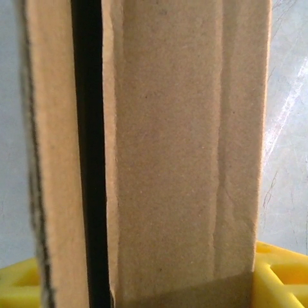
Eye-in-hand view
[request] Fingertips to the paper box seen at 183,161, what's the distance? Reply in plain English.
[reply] approx 0.052 m
